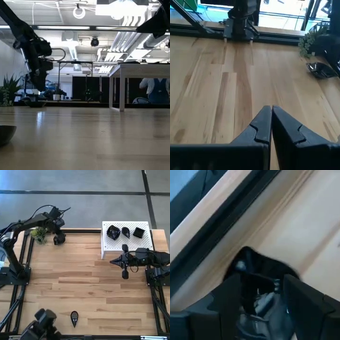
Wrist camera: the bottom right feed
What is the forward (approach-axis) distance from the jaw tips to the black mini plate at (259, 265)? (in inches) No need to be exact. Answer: 2 inches
